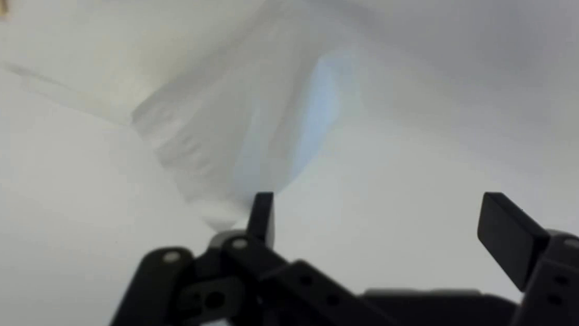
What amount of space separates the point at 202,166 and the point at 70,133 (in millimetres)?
78

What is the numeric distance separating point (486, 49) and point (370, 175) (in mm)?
109

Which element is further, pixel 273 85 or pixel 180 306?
pixel 273 85

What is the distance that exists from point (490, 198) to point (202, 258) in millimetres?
112

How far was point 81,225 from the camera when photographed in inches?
9.84

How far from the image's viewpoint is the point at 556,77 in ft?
0.824

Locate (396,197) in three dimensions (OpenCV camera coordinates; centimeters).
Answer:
(7.6, 2.4, 26.7)

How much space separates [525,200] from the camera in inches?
10.99

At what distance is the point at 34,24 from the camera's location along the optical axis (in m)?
0.210

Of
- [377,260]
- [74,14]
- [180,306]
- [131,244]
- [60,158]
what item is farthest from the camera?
[377,260]

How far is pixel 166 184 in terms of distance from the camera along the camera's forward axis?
0.810ft

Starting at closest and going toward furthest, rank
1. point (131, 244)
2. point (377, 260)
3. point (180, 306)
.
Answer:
point (180, 306) < point (131, 244) < point (377, 260)

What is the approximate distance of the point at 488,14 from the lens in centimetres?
23.3

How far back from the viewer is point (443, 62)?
0.240 metres

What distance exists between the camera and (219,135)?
0.240 meters

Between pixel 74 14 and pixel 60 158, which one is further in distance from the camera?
pixel 60 158

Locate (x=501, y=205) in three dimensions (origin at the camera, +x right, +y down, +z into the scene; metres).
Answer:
(0.080, 0.016, 0.142)

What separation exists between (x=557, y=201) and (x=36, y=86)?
35.9cm

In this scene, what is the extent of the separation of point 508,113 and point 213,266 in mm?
233

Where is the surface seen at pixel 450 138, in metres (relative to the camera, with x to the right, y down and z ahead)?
(0.110, -0.017, 0.257)

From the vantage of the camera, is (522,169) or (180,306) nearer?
(180,306)

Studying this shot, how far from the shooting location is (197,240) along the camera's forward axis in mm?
261

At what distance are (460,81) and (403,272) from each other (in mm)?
146
